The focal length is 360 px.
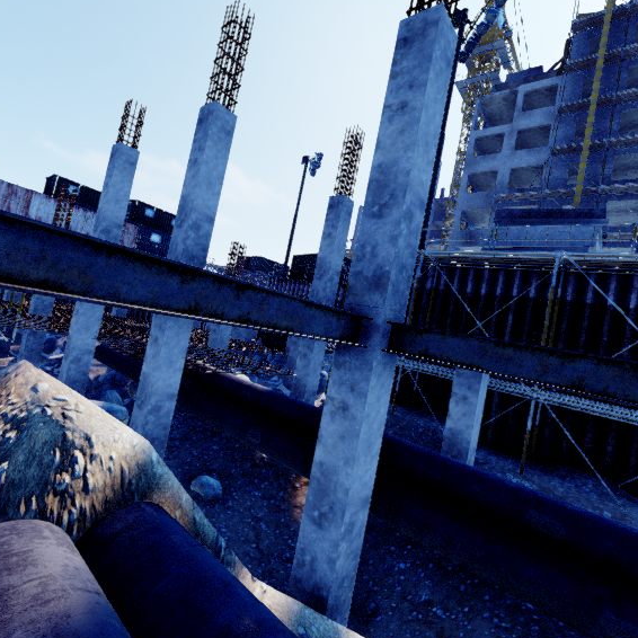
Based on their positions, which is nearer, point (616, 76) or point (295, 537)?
point (295, 537)

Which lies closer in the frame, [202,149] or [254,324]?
[254,324]

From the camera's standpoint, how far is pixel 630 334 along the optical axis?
10.2 meters

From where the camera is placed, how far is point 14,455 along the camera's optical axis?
3053mm

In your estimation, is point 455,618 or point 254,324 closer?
point 254,324

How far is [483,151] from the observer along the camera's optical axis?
4155 cm

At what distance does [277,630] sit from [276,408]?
6.17m

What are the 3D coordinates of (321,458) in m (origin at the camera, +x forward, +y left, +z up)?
(4.70, -0.03, -1.79)

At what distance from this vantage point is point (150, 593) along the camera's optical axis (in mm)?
2506

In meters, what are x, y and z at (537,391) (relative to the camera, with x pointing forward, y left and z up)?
(10.00, -5.96, -1.98)

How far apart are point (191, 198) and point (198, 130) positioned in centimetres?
165

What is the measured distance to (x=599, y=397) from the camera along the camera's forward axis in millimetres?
3179

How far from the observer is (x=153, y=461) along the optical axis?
388cm

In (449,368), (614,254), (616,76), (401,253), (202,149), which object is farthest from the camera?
(616,76)

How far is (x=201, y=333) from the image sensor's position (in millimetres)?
20903

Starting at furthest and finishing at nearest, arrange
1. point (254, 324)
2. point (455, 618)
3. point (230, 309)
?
point (455, 618)
point (254, 324)
point (230, 309)

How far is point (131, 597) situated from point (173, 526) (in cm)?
67

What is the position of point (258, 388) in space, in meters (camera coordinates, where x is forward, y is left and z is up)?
(9.19, 1.54, -1.76)

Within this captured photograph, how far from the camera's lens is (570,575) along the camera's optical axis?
4.72 m

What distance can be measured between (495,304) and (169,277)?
12.2 m

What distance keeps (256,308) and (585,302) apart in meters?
11.6

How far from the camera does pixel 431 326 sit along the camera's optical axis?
1389cm

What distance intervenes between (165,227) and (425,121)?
37487 mm
